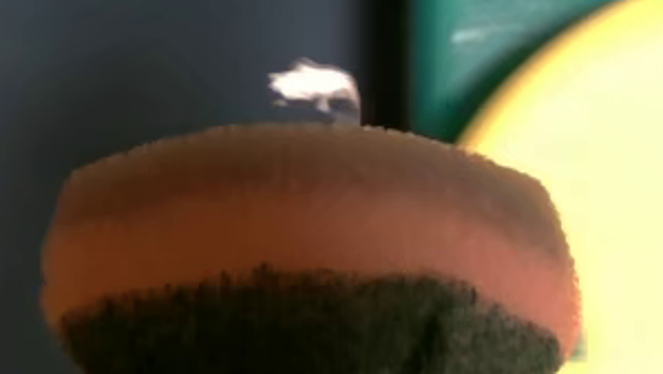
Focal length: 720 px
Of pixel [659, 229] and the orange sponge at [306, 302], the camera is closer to the orange sponge at [306, 302].
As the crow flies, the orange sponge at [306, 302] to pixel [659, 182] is 16.7 cm.
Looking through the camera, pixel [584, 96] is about 19.5 cm away.
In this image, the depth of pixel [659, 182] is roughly 20.2 cm.
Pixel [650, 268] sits 20.5 cm from the camera.
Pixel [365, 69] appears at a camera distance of 19.0 cm.
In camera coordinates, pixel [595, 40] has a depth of 19.2 cm.
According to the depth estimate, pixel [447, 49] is 19.3 cm from the camera.
